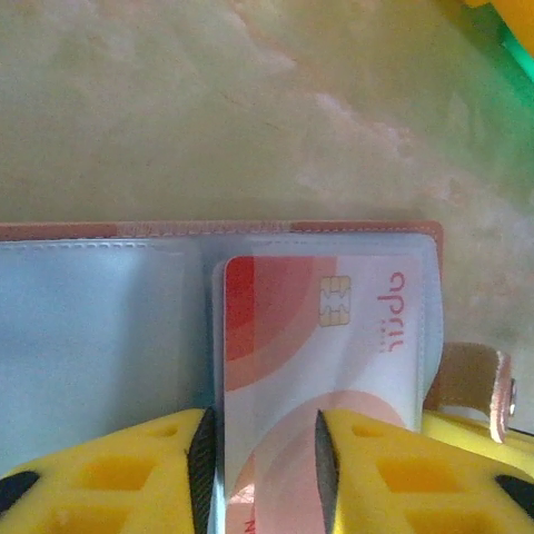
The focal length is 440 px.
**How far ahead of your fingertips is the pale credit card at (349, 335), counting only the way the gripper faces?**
Approximately 1.3 centimetres

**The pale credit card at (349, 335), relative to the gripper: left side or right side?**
Right

